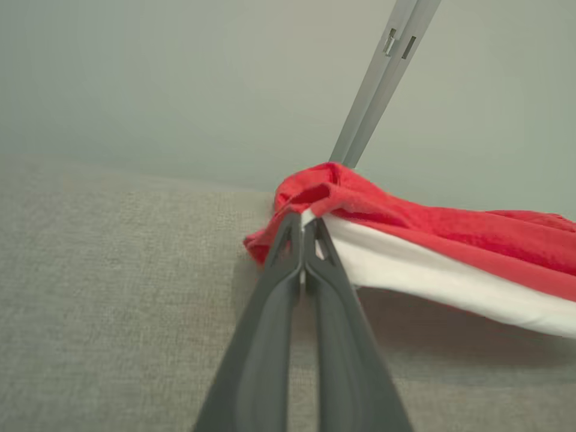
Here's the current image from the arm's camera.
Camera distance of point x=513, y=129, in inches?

21.4 inches.

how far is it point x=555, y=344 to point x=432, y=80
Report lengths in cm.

41.5 centimeters.

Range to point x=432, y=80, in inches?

18.8 inches.

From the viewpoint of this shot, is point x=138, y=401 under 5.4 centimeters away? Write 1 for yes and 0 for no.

0

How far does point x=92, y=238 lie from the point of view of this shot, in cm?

18.8 centimeters.

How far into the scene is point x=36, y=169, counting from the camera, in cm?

22.6 centimeters.

